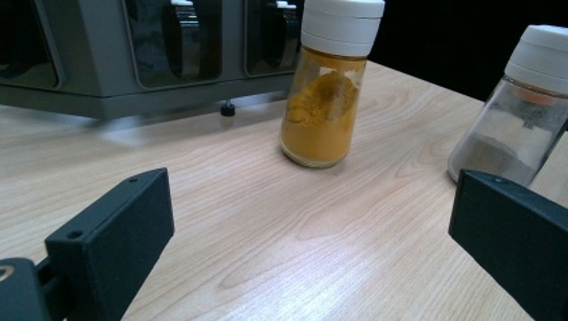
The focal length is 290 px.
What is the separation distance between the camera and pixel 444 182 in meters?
0.272

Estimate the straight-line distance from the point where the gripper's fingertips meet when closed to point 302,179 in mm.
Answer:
137

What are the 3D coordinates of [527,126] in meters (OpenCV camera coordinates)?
(0.185, -0.027, 0.220)

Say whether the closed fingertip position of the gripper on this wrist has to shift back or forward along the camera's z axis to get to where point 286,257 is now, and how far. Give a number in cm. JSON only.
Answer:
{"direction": "forward", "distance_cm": 6.5}

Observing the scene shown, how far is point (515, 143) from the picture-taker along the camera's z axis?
0.743ft

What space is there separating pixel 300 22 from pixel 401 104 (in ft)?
0.693

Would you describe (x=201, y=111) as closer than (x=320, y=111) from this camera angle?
No

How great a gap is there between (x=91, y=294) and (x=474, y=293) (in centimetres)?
19.7

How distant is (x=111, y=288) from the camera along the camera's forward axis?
0.065 metres

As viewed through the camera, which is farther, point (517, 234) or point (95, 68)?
point (95, 68)

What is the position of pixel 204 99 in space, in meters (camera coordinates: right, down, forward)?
(-0.084, -0.065, 0.308)

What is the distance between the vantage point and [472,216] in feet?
0.278

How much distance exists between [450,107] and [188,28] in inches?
16.06

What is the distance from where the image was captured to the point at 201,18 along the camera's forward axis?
26.2 centimetres

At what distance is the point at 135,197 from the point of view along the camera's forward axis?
76mm

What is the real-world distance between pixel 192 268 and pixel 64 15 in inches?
8.25

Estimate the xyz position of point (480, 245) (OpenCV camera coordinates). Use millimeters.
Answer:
(55, 24, 82)

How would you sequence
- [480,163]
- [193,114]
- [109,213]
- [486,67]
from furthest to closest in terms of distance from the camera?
[486,67] > [193,114] > [480,163] > [109,213]

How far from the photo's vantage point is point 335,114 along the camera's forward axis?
9.45 inches

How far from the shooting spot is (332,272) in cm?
17.4

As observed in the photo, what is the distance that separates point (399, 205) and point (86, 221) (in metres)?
0.221

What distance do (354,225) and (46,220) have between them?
201 millimetres

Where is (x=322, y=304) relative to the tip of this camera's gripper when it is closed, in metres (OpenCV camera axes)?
(0.011, 0.069, 0.042)

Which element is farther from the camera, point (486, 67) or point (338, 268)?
point (486, 67)

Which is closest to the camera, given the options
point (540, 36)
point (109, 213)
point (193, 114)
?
point (109, 213)

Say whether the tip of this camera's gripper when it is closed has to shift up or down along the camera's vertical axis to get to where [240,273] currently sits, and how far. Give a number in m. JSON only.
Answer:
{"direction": "down", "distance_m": 0.057}

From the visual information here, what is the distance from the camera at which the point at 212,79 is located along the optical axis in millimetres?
298
